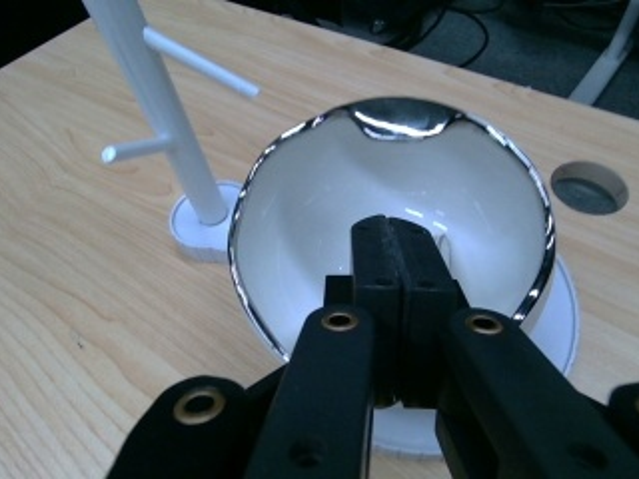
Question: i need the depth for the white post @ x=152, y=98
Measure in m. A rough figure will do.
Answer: 0.21

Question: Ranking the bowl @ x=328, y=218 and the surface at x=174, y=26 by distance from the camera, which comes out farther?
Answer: surface at x=174, y=26

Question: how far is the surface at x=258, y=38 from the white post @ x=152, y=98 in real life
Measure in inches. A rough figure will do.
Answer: 11

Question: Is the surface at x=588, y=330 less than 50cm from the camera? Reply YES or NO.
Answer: YES

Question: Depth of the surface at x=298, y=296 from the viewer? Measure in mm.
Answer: 213

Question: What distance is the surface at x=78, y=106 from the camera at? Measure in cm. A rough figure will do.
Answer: 41

